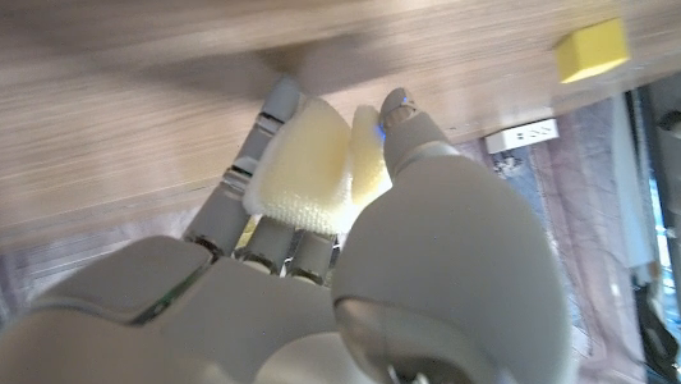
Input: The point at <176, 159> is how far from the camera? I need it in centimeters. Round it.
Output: about 25 centimeters
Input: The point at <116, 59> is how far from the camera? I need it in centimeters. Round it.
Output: about 11 centimeters
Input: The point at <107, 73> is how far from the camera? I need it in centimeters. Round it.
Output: about 11 centimeters
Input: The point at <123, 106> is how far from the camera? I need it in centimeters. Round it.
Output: about 14 centimeters
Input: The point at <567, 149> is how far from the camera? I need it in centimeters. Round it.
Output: about 79 centimeters
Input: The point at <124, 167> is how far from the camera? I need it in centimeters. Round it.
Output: about 23 centimeters
